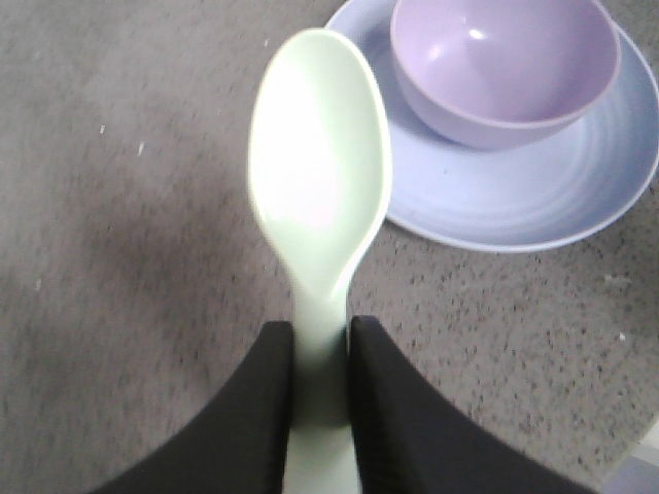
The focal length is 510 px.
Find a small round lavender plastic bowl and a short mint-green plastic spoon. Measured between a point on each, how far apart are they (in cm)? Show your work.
Small round lavender plastic bowl: pixel (497, 74), depth ~ 34.2 cm
Short mint-green plastic spoon: pixel (319, 169), depth ~ 12.4 cm
Offset in the image plane ~ 15.0 cm
Depth offset = 34.2 - 12.4 = 21.8 cm
Straight-line distance = sqrt(offset in the image plane**2 + depth offset**2) = sqrt(15.0**2 + 21.8**2) = 26.5 cm
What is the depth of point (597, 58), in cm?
30.4
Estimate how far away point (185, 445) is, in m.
0.070
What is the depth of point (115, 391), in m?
0.274
